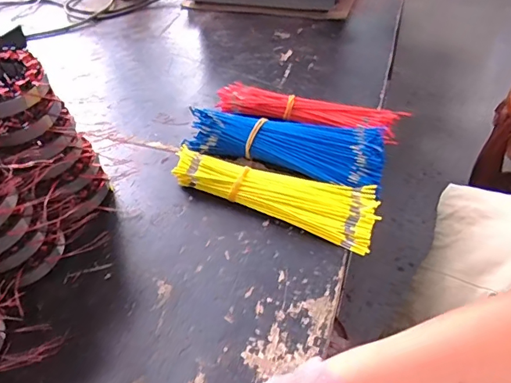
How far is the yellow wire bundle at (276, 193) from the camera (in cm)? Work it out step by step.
Opposite edges: (179, 148), (376, 224)
Physical size ≈ 24.5 cm
Size in pixels = √((376 − 179)² + (224 − 148)²) = 211 px
Focal length ≈ 460 px
Depth = focal length × physical size ÷ size in pixels = 460 × 24.5 ÷ 211 = 53.4 cm
